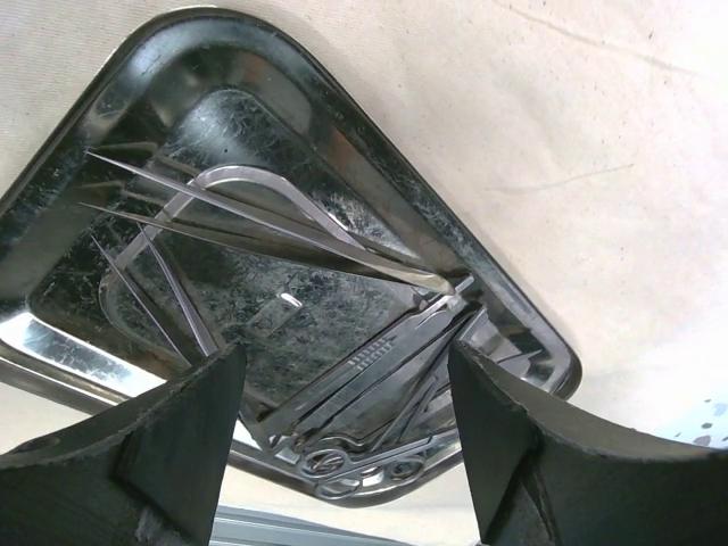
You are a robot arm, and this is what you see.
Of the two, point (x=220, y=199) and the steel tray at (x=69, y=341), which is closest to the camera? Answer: Point (x=220, y=199)
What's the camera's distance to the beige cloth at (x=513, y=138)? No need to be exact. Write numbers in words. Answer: Fifteen centimetres
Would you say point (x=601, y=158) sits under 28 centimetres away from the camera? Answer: Yep
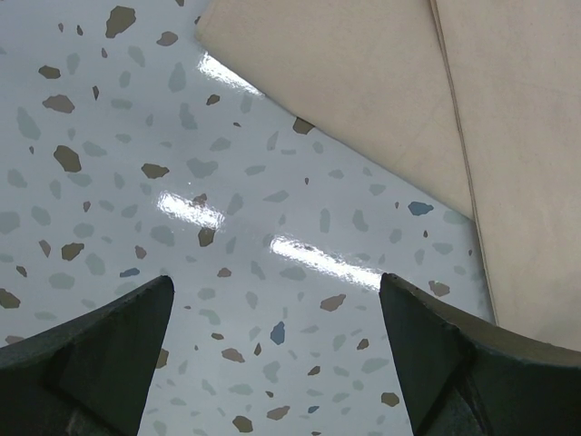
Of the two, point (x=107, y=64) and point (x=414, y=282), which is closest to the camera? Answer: Point (x=107, y=64)
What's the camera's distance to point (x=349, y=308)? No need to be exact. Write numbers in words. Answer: Twenty-nine centimetres
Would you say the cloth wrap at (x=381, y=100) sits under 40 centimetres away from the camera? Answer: Yep
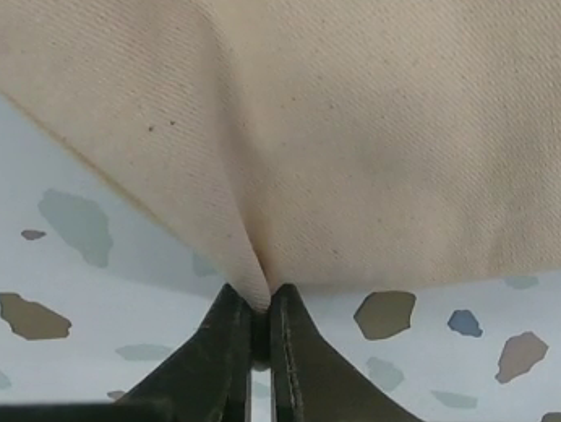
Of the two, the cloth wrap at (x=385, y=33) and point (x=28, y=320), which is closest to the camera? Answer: The cloth wrap at (x=385, y=33)
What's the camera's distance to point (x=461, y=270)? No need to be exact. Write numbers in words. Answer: Fourteen centimetres
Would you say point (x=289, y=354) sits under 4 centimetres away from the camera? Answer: Nope
